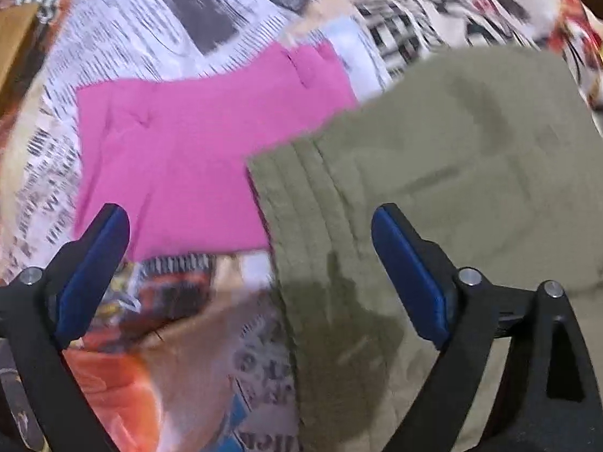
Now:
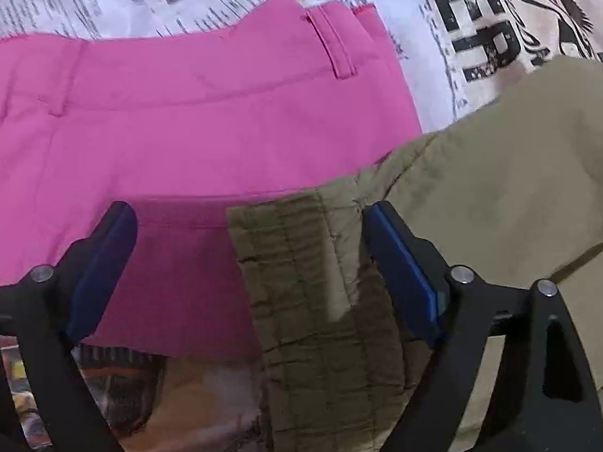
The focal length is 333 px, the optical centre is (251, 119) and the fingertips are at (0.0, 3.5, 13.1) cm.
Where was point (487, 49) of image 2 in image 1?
[403, 55]
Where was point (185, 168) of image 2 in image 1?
[222, 147]
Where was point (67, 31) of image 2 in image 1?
[140, 76]
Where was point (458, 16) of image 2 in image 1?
[383, 37]
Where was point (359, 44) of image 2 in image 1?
[317, 66]
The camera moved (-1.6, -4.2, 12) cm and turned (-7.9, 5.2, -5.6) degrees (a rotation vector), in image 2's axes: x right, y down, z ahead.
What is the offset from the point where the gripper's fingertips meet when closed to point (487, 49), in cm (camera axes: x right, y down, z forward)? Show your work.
Match in image 1: (403, 55)
Lens distortion: too large to triangulate
Depth ≈ 14.8 cm
Right of the camera ≈ 13.2 cm
Down from the camera ≈ -3.9 cm
Offset = (right, down, depth) − fingertips = (13.2, -3.9, 14.8) − (0.0, 3.5, 13.1) = (13.2, -7.4, 1.7) cm
Is that point where the fingertips would close? no
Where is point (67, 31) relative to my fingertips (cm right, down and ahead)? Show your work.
Match in image 1: (140, 76)
Lens distortion: too large to triangulate
Depth ≈ 18.5 cm
Right of the camera ≈ -11.8 cm
Down from the camera ≈ -5.7 cm
Offset = (right, down, depth) − fingertips = (-11.8, -5.7, 18.5) − (0.0, 3.5, 13.1) = (-11.8, -9.2, 5.4) cm
Is that point where the fingertips would close? no
